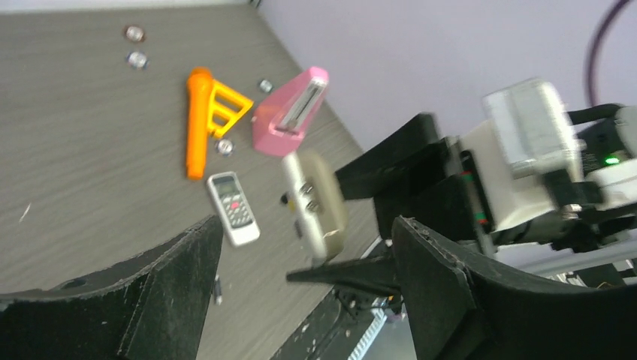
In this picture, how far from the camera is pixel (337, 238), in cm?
19.0 cm
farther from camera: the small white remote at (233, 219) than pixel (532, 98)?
Yes
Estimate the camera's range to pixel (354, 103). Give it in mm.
882 mm
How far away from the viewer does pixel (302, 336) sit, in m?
0.557 m
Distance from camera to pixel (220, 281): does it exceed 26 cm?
Yes
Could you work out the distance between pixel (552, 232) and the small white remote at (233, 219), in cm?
46.1 cm
